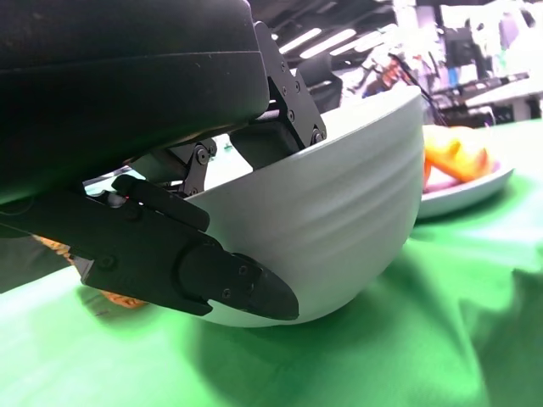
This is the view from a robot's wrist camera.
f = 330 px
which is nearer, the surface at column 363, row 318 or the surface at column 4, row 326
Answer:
The surface at column 363, row 318.
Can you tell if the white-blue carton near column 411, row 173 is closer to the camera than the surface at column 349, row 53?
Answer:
No white-blue carton in this image.
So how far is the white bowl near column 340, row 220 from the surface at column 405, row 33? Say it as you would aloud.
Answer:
Two hundred fifty-six centimetres.
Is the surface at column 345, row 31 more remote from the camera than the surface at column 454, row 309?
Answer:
Yes.
